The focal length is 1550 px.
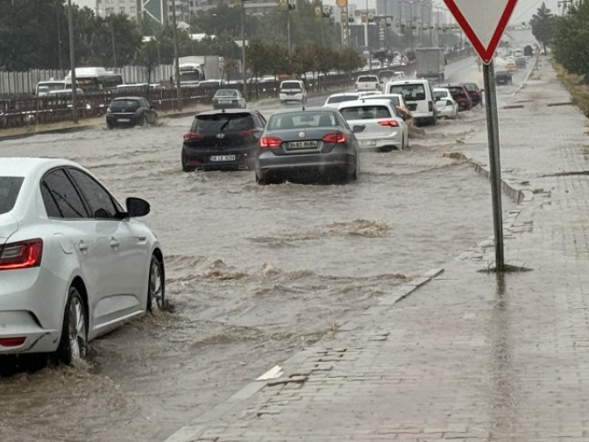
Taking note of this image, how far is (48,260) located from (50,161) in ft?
5.33

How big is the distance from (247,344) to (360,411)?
12.5 feet

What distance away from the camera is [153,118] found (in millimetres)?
63031

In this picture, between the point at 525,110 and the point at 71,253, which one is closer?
the point at 71,253

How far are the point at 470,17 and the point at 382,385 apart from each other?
496cm

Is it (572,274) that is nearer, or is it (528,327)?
(528,327)

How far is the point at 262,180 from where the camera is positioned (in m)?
28.0

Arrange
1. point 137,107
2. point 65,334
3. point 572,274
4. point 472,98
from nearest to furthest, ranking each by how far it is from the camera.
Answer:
point 65,334
point 572,274
point 137,107
point 472,98

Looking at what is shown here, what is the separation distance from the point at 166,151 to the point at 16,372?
34.3 m

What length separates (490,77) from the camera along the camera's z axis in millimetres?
12938

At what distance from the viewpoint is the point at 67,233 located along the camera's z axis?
9.85 m

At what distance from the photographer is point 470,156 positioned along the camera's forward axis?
35149 millimetres

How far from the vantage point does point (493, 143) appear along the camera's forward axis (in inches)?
517

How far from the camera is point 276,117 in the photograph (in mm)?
28568

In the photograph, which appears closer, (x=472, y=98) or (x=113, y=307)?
(x=113, y=307)

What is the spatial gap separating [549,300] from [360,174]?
19.6m

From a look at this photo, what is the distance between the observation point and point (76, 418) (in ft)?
28.3

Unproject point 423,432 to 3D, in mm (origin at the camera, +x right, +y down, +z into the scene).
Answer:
(596, 979, 7238)

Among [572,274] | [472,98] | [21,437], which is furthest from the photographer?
[472,98]

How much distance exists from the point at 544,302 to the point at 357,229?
9.05 m

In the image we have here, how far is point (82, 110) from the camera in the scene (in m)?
72.5

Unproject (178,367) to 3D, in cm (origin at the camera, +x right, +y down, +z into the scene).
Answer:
(-79, 99, 1049)

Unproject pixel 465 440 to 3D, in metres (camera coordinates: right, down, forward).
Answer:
(0.77, 0.99, 7.05)
